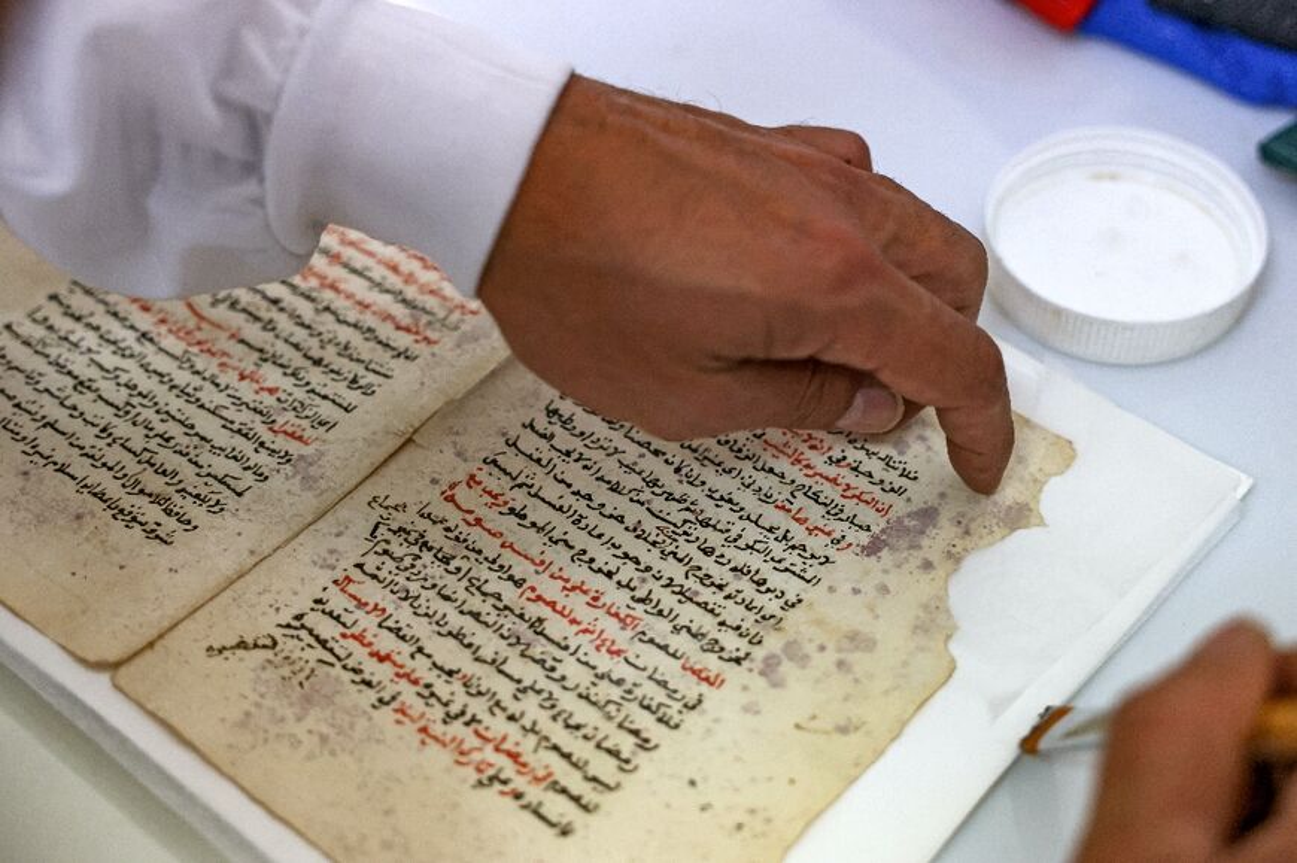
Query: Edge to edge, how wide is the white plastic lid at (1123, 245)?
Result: 7.4cm.
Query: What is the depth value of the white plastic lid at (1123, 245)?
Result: 52.2cm.
